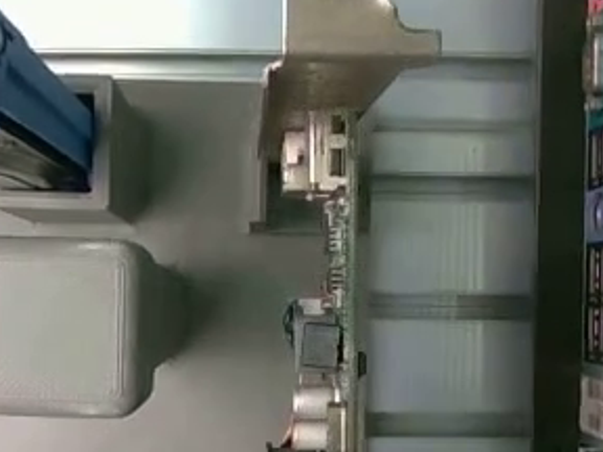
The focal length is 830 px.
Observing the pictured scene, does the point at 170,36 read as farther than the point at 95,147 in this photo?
Yes

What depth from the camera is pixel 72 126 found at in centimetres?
21.0

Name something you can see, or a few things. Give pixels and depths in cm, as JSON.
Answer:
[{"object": "shiny silver stamped-metal bracket", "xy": [333, 36], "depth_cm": 12.4}]

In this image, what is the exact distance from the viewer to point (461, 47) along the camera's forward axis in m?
0.283

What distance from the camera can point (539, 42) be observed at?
0.879ft

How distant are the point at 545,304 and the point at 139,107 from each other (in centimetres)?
14.5

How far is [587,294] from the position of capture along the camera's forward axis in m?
0.258

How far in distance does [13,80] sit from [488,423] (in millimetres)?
188

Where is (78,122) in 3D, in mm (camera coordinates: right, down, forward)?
(-58, -27, 217)

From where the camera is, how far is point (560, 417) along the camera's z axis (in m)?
0.259

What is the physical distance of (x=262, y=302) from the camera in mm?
268

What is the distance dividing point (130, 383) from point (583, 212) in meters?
0.179

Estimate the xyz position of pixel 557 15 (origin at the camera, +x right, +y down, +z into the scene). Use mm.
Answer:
(79, -65, 268)

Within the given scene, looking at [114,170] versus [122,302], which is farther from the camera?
[114,170]

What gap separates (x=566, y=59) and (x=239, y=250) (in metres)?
0.118

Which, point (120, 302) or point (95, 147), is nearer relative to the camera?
point (120, 302)

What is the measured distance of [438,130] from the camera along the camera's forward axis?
28.1cm

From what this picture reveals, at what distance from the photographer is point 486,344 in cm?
27.5
